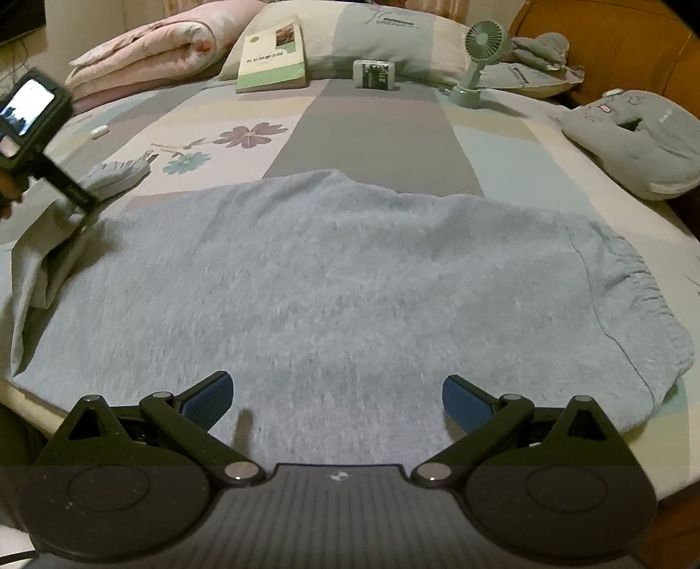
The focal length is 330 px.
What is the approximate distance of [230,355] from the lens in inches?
7.35

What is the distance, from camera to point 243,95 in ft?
1.96

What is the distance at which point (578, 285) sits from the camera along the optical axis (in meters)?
0.20

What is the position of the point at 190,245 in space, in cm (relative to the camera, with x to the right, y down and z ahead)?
(-12.6, -4.8, 25.1)

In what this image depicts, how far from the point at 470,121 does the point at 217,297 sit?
19.94 inches

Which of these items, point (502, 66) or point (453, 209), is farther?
point (502, 66)

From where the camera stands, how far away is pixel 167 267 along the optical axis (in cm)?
23.7

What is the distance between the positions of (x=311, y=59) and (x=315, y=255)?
678mm

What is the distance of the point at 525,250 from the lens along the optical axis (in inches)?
9.07

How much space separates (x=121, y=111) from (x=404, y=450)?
3.469 ft

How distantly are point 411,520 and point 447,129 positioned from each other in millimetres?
516

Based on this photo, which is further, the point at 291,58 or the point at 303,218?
the point at 291,58

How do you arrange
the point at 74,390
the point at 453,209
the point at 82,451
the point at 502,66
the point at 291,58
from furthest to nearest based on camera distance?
the point at 502,66 → the point at 291,58 → the point at 453,209 → the point at 74,390 → the point at 82,451

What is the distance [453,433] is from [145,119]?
81.6 cm

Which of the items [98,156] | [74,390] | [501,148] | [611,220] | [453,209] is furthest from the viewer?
[98,156]

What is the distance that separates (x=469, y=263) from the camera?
0.749ft

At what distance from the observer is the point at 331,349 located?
0.613 feet

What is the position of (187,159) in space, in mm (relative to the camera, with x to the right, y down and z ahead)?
(-215, -201, 391)

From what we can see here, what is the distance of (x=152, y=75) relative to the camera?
30.48 inches

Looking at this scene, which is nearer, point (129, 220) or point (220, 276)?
point (220, 276)

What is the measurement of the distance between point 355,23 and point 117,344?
85.0 centimetres

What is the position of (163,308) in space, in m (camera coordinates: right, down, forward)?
(-0.127, 0.005, 0.211)

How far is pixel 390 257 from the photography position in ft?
0.77
